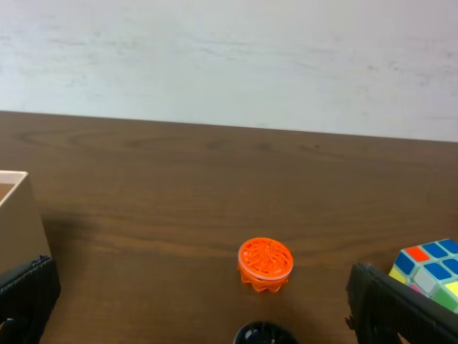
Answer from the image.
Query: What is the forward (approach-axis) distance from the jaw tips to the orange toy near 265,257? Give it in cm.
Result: The orange toy near 265,257: 16.3 cm.
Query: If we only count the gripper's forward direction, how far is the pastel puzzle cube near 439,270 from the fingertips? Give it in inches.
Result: About 4.8 in, forward only.
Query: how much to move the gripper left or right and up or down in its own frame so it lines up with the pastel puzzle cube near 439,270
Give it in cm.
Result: The sideways and vertical offset from the gripper's axis to the pastel puzzle cube near 439,270 is 19.2 cm right and 10.5 cm down.
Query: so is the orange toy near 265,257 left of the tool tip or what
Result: No.
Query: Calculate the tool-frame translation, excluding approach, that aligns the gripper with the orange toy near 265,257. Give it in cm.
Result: The in-plane displacement from the gripper axis to the orange toy near 265,257 amounts to 6.1 cm right and 12.7 cm down.
